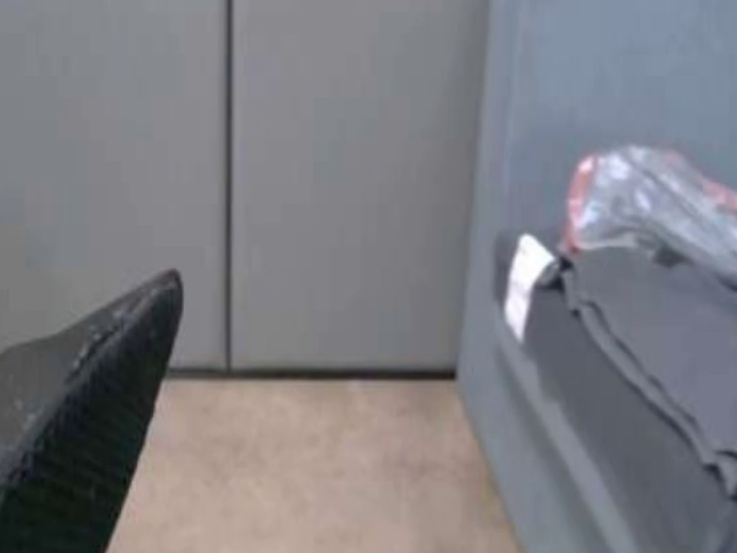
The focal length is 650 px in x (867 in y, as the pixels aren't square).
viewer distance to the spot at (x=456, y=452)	1.085 m
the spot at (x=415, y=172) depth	1.171 m
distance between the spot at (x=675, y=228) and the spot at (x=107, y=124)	0.866 m
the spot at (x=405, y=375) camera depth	1.280 m
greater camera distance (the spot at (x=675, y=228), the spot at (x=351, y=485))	The spot at (x=351, y=485)
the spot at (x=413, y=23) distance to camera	1.094 m
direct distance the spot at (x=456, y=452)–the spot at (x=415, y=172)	0.376 m
